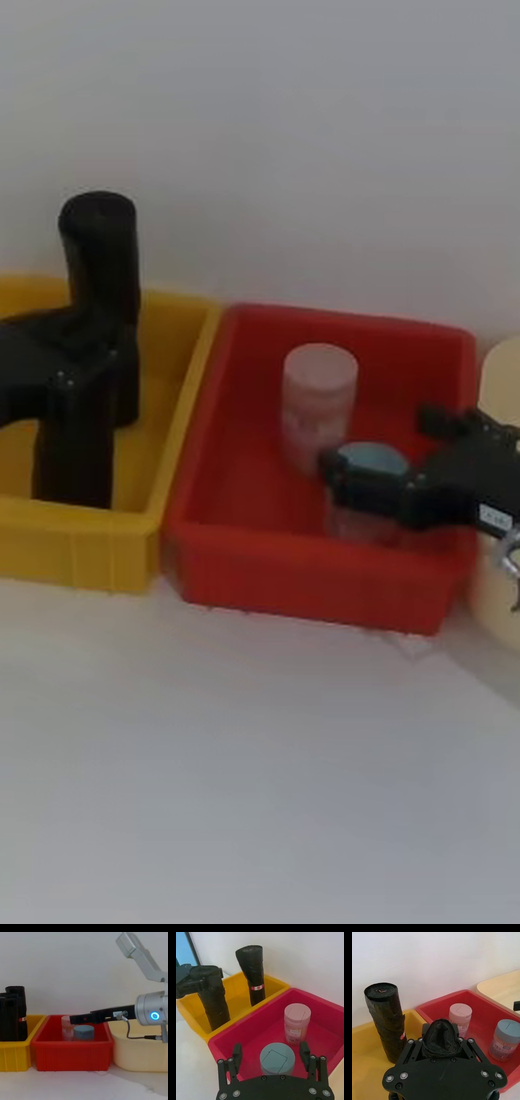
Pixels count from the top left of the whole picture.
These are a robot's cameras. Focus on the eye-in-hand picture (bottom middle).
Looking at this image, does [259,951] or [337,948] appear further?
[259,951]

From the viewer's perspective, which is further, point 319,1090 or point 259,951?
point 259,951

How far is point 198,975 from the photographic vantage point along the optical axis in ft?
0.748

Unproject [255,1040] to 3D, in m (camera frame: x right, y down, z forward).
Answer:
(-0.009, 0.056, 0.312)

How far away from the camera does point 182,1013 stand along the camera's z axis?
301 mm

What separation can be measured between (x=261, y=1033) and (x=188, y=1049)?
0.170m

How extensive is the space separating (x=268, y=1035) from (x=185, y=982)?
0.643 ft

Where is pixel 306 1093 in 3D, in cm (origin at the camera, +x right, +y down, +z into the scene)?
(3.2, 5.4, 9.5)

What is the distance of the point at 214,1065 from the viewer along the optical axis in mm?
283

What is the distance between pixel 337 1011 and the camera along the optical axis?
0.885 feet

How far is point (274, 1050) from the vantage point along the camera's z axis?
0.196 metres

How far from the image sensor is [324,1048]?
0.280 meters

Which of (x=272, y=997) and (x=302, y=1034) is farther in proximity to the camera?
(x=272, y=997)

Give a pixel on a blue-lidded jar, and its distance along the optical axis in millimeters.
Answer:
(277, 1060), 185 millimeters

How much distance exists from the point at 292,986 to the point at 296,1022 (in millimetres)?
144

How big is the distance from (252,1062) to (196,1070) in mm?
114

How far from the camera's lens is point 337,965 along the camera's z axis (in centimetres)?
24.5

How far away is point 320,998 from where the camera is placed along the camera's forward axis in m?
0.299
